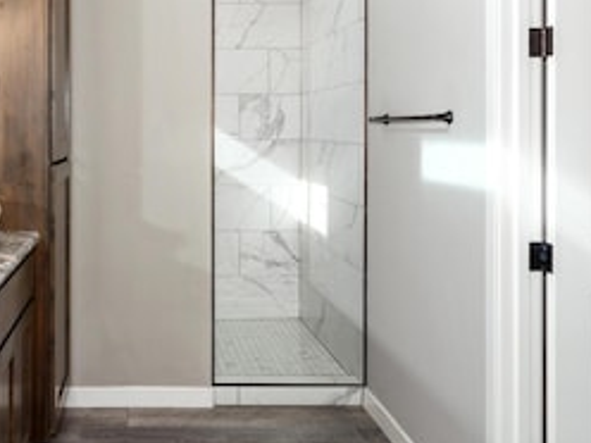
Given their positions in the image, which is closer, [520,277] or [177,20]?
[520,277]

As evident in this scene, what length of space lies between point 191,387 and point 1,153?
142 cm

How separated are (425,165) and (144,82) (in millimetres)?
1271

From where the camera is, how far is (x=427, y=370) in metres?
2.91

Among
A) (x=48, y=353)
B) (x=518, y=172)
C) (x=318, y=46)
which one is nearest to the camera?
(x=518, y=172)

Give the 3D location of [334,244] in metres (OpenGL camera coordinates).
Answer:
(0.19, -0.11, -4.32)

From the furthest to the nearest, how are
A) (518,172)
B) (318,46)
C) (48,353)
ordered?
(318,46)
(48,353)
(518,172)

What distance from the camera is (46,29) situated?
2621 mm

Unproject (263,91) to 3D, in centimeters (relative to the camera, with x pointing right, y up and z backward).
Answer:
(-23, 89, -501)

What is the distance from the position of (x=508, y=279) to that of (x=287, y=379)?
1.66 m

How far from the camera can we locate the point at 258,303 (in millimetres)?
5143

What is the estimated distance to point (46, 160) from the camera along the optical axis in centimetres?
270

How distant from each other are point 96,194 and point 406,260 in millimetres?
1345

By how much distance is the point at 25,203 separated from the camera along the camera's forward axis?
270 cm

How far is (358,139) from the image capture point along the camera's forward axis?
3.68m

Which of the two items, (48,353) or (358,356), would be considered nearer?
(48,353)

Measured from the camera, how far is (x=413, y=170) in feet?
9.71

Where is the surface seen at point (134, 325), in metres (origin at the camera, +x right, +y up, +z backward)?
(-0.74, -0.47, -3.37)

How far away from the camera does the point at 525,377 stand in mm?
2377

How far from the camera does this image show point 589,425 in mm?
2399

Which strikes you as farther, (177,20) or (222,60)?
(222,60)

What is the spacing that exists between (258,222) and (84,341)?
198cm

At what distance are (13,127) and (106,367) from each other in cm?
126
